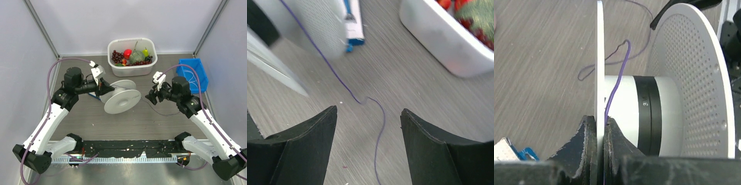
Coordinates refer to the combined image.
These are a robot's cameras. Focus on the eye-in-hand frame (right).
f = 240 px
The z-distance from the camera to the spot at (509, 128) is 427 millimeters.
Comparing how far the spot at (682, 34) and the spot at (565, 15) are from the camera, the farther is the spot at (565, 15).
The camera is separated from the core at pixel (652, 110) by 176 millimeters.
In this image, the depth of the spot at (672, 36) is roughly 195 millimeters.
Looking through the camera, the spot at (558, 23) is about 548 millimeters away.
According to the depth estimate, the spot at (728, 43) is 551 millimeters from the camera.
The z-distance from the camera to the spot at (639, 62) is 531 millimeters.
